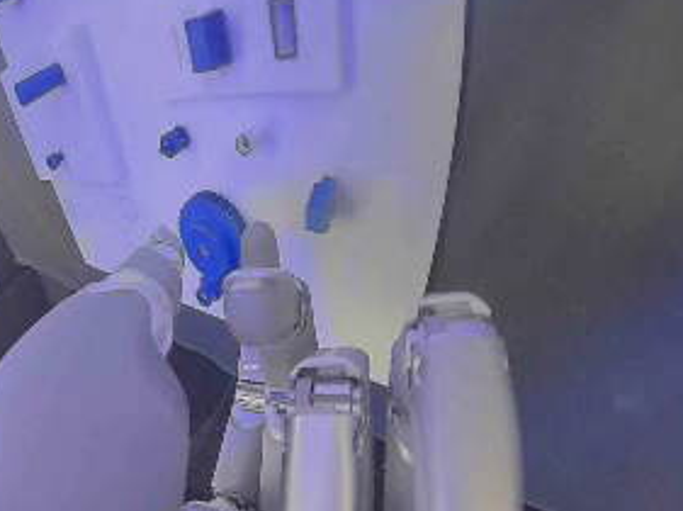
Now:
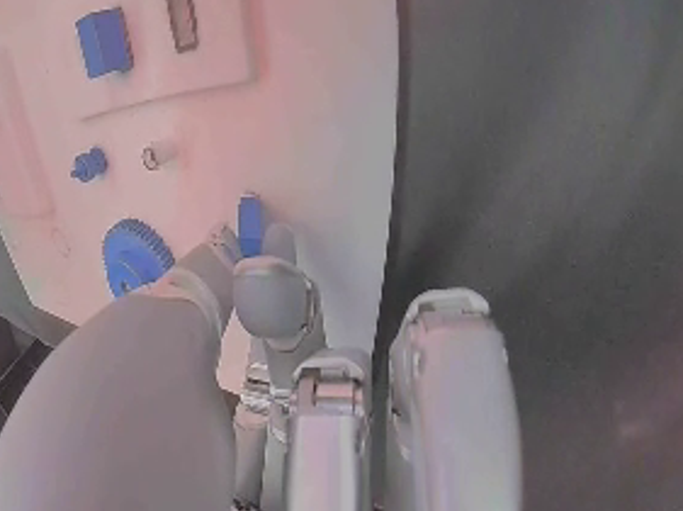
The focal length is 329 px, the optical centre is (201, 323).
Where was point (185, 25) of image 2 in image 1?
[286, 37]
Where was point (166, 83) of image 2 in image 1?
[261, 83]
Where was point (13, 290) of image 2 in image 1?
[64, 249]
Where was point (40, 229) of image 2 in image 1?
[107, 194]
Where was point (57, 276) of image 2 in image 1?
[120, 237]
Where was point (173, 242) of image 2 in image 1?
[250, 216]
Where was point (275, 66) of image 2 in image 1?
[361, 84]
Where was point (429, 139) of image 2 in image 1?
[478, 156]
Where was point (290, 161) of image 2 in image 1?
[365, 161]
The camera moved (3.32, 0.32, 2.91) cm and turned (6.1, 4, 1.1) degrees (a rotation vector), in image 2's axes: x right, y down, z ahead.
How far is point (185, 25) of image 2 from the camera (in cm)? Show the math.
Match in image 1: (286, 37)
Lens distortion: too large to triangulate
Depth ≈ 10.7 cm
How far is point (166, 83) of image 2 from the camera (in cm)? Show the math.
Match in image 1: (261, 83)
Lens distortion: too large to triangulate
Depth ≈ 12.7 cm
